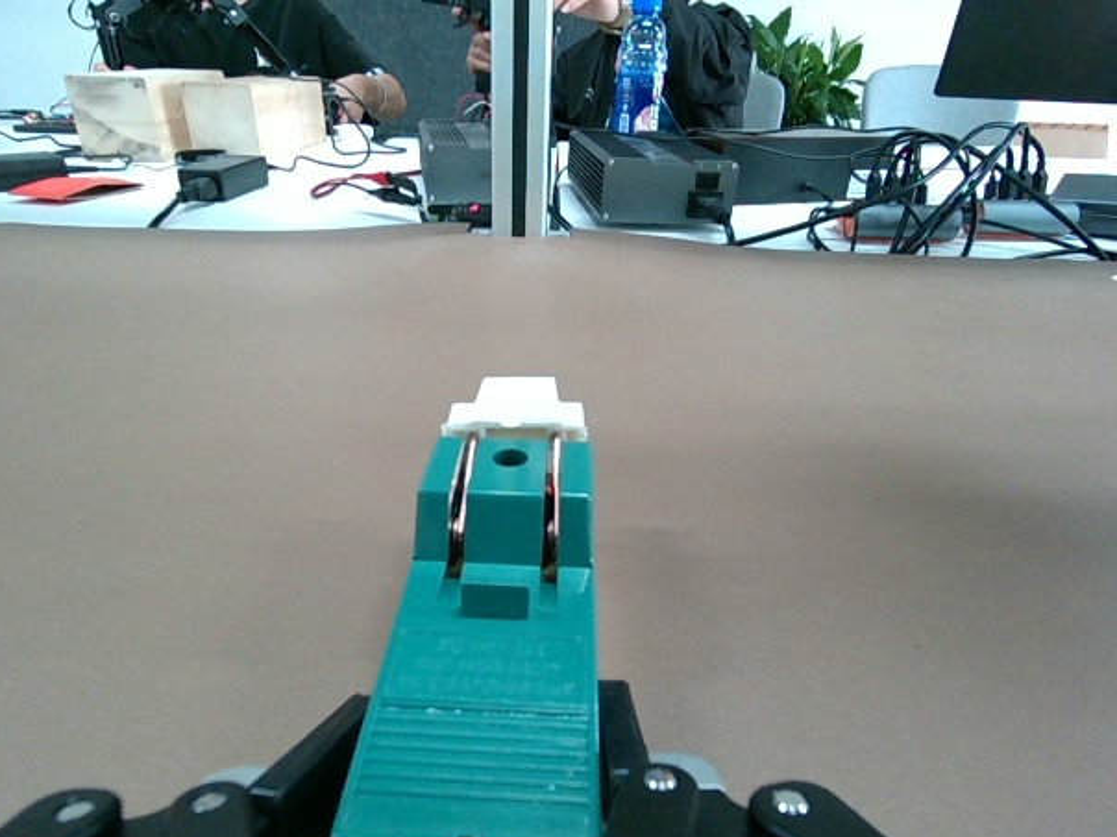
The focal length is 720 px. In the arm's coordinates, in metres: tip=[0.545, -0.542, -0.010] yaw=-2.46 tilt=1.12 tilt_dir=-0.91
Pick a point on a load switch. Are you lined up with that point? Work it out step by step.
Load switch: pixel (490, 667)
Spot straight below the gripper: (486, 722)
Gap right in the picture ≈ 0.001 m
Gap up in the picture ≈ -0.013 m, ignoring height (the point only appears above the landing spot because of the viewpoint)
Picture right, in the arm's axes = (cos(yaw), sin(yaw)) = (cos(-2.46), sin(-2.46)) = (-0.777, -0.630)
Picture up, in the arm's axes = (-sin(yaw), cos(yaw)) = (0.630, -0.777)
Move = gap right × picture right + gap up × picture up = 0.001 × (-0.777, -0.630) + (-0.013) × (0.630, -0.777) = (-0.009, 0.009) m
New position = tip + move = (0.545, -0.542) + (-0.009, 0.009) = (0.536, -0.533) m
Distance to move = √((-0.009)² + 0.009²) = 0.013 m
Lined up (within 0.02 m)? 0.013 < 0.02, so yes
